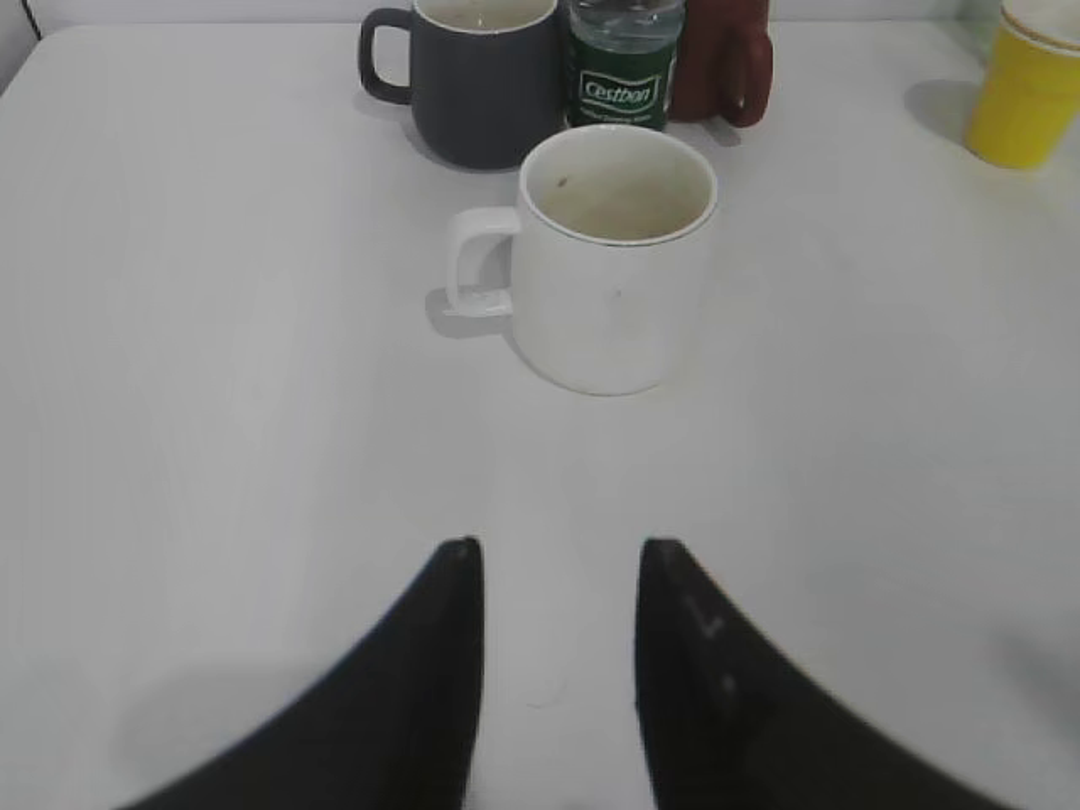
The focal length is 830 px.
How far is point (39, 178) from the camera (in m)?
0.468
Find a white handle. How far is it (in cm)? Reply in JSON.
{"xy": [475, 223], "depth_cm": 34.0}
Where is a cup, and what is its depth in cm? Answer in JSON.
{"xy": [628, 313], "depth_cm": 33.6}
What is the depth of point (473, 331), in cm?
39.5
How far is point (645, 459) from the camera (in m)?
0.347
